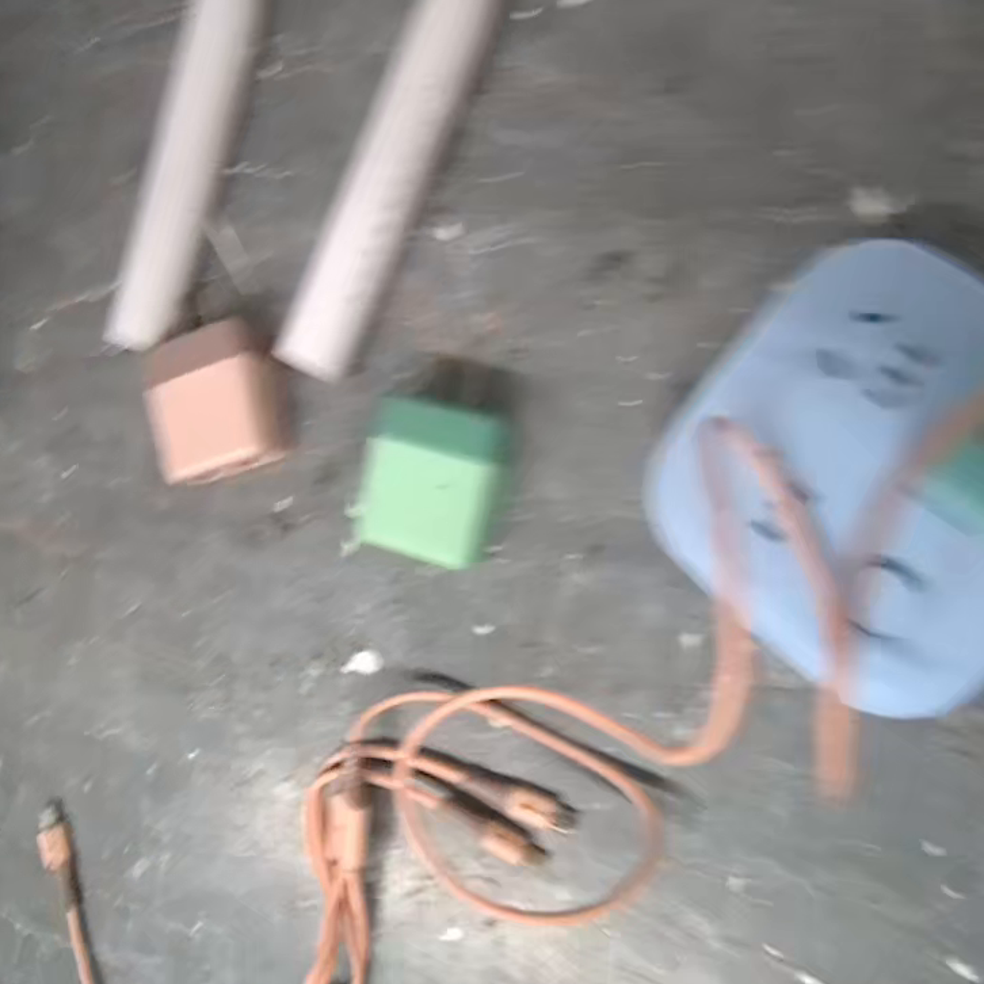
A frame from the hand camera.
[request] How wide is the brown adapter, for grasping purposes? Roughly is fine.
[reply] From the image, the width of the brown adapter is estimated at 2 inches.
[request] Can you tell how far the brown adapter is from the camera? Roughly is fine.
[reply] The distance from the camera to the brown adapter comes out to 12 inches.
